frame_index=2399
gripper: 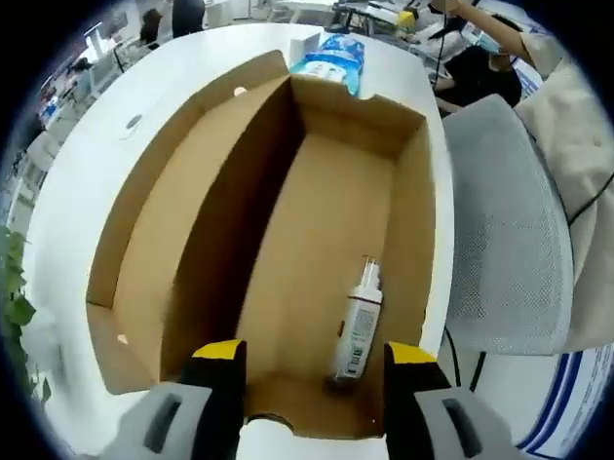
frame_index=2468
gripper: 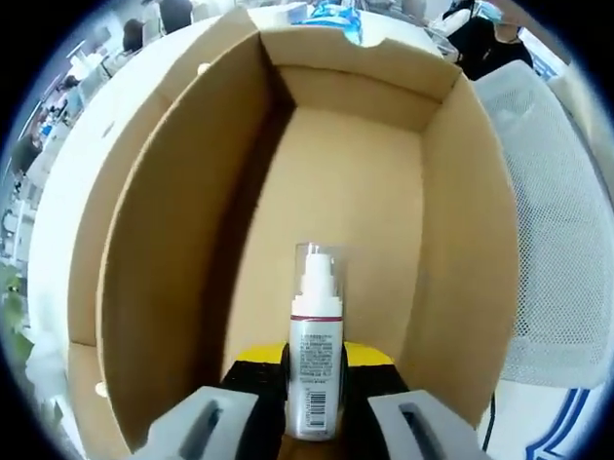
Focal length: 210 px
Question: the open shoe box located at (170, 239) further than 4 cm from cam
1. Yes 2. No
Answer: 1.

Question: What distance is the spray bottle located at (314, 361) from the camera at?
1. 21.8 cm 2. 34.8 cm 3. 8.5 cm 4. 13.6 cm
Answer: 3.

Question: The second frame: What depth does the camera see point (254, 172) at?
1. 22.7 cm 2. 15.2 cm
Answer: 2.

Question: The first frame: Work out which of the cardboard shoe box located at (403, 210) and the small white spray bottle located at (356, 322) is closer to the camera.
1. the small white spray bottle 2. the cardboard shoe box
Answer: 1.

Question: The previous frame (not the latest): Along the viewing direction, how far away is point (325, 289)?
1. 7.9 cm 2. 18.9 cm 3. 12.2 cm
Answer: 2.

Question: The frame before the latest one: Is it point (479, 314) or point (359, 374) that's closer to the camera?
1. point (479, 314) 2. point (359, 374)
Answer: 2.

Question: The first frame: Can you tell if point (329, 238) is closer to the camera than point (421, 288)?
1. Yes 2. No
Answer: 2.

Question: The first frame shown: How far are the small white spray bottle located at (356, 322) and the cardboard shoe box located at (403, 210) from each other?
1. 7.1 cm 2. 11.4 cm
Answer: 2.

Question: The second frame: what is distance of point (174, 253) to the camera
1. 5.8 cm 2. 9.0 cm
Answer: 2.

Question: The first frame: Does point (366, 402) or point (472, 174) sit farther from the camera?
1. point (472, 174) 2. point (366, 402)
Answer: 1.

